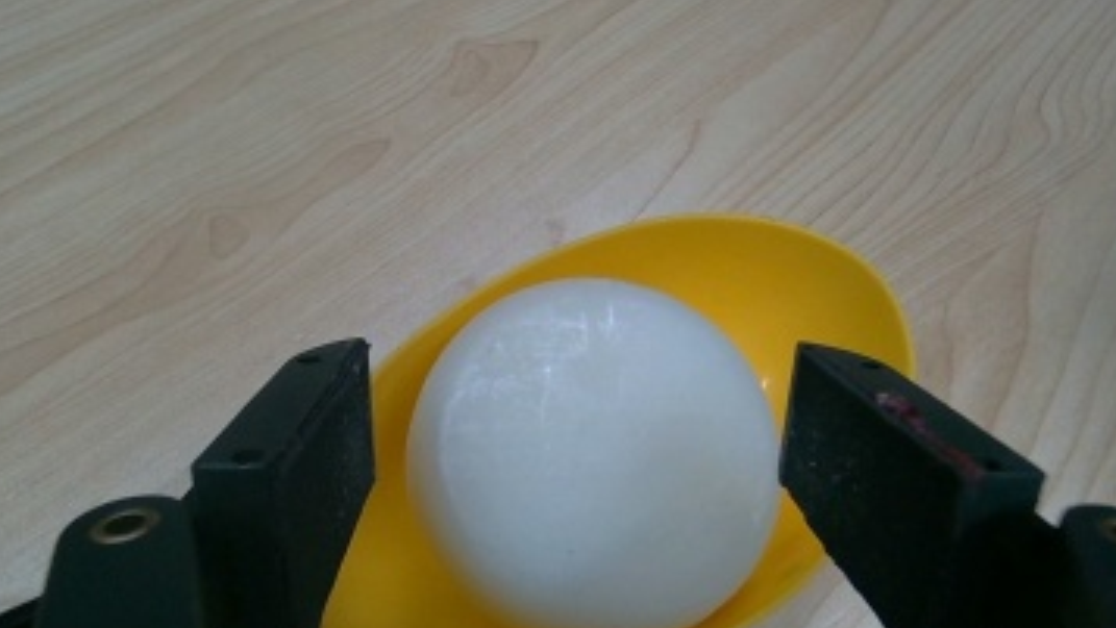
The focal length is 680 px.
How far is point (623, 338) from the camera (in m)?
0.119
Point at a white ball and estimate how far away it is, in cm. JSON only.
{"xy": [592, 448], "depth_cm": 11.0}
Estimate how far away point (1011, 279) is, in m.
0.207
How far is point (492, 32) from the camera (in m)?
0.241
